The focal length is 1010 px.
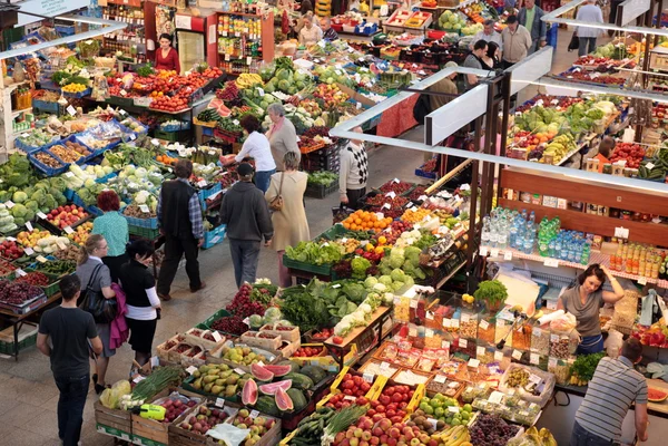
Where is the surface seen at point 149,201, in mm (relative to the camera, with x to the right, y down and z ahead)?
(-1965, -232, 10812)

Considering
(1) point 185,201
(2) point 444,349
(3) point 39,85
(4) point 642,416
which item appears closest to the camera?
(4) point 642,416

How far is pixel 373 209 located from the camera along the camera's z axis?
10984 millimetres

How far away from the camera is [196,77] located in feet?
47.4

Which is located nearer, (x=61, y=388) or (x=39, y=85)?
(x=61, y=388)

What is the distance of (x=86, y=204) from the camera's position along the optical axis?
10.9 metres

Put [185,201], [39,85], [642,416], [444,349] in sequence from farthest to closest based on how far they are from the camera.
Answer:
[39,85], [185,201], [444,349], [642,416]

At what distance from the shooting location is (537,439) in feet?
22.6

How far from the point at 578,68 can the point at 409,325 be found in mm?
8374

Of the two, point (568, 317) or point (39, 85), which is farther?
point (39, 85)

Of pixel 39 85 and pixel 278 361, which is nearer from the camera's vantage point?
pixel 278 361

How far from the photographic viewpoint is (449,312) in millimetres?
8258

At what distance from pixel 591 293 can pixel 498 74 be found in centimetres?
202

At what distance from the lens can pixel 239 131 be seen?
42.6 ft

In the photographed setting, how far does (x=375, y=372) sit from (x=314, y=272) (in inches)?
77.7

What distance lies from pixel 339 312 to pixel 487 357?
52.0 inches

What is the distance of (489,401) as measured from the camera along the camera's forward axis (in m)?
7.24

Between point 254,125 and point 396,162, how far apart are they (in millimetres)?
3726

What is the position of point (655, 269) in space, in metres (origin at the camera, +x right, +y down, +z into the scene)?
(2.73, 0.39, 8.63)

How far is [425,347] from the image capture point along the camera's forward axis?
809 cm

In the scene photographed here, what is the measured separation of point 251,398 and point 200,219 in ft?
9.89

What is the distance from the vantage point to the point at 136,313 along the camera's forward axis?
8.13 meters

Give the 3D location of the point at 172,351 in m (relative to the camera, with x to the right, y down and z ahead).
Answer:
(-1.27, 1.00, 7.92)
